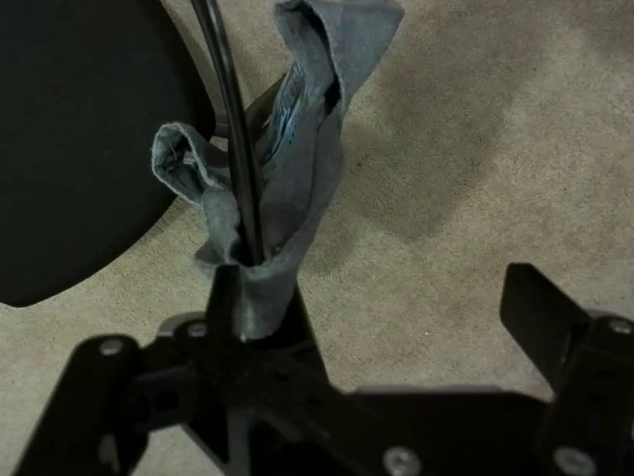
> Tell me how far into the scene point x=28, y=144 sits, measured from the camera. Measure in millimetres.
554
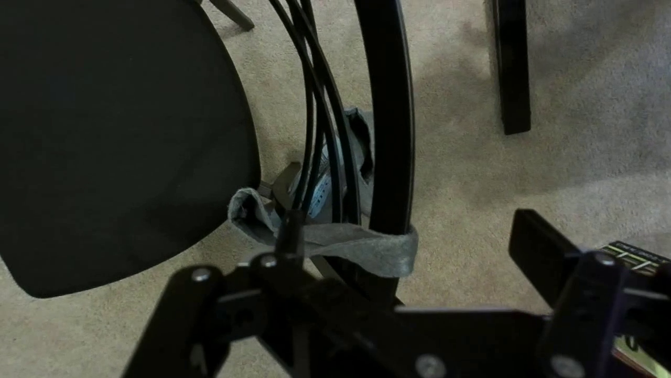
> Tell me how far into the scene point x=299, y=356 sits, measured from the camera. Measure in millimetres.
100
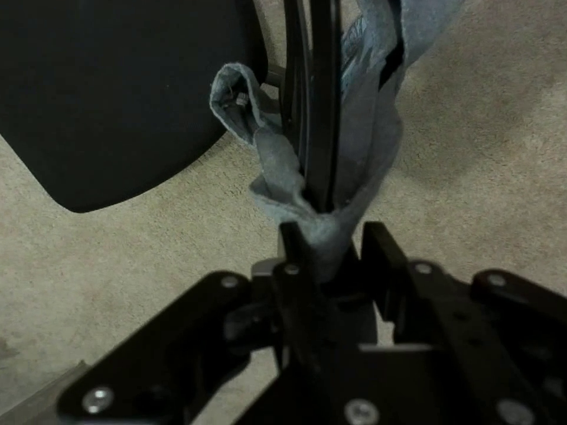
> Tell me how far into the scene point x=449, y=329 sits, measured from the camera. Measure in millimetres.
96
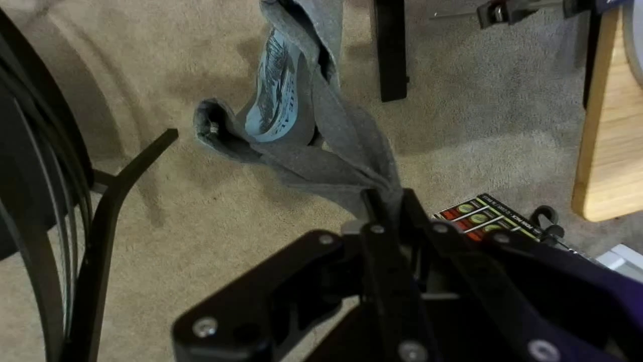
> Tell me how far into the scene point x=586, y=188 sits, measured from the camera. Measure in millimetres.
397
